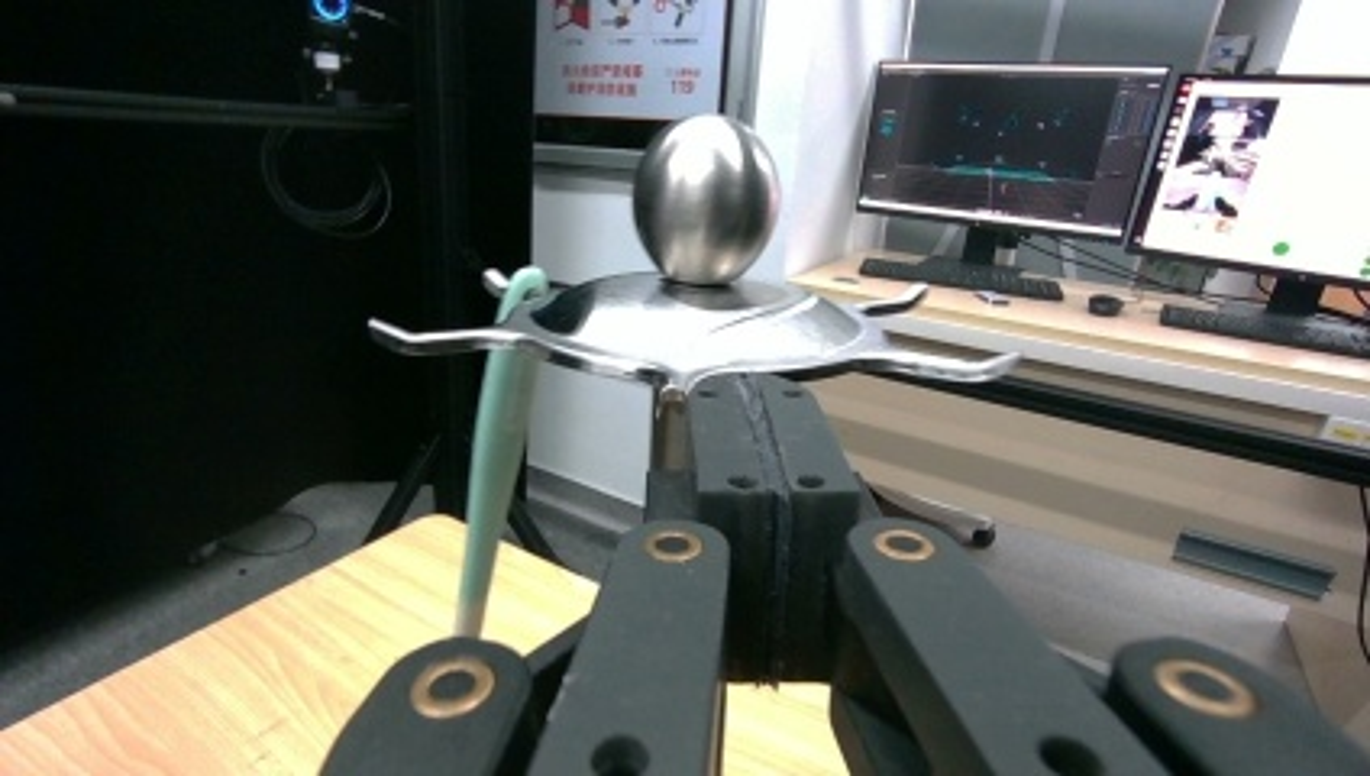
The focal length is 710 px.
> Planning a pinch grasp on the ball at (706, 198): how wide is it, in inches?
Looks like 1.2 in.
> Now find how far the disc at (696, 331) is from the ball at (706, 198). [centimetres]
It's about 2.8 cm.
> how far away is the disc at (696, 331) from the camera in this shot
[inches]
Close to 5.6 in.
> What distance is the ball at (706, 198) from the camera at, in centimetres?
Looks like 14.5 cm.
